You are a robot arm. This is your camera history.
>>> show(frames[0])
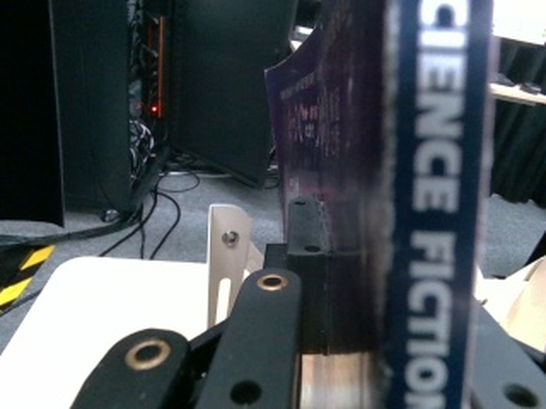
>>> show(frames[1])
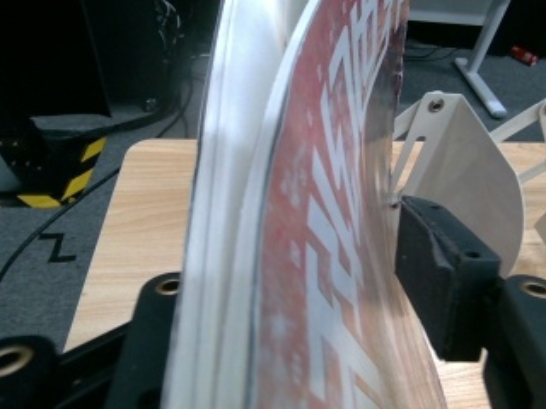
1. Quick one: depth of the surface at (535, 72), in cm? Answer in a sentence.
The surface at (535, 72) appears at a camera distance of 191 cm.
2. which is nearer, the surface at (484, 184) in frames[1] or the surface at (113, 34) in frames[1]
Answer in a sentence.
Comparing the surface at (484, 184) in frames[1] with the surface at (113, 34) in frames[1], the nearer to the camera is the surface at (484, 184) in frames[1].
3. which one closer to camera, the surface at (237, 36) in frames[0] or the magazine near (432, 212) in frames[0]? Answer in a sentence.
Looking at the surface at (237, 36) in frames[0] and the magazine near (432, 212) in frames[0], the camera sits closer to the magazine near (432, 212) in frames[0].
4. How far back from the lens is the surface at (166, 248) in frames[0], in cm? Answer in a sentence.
The distance between the lens and the surface at (166, 248) in frames[0] is 141 cm.
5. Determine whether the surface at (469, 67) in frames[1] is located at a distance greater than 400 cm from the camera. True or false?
false
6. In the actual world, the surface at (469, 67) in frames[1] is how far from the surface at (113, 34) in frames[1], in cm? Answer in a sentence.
The surface at (469, 67) in frames[1] and the surface at (113, 34) in frames[1] are 160 cm apart.
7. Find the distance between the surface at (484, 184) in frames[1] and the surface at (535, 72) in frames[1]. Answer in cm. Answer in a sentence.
A straight line from the surface at (484, 184) in frames[1] to the surface at (535, 72) in frames[1] would be 227 cm long.
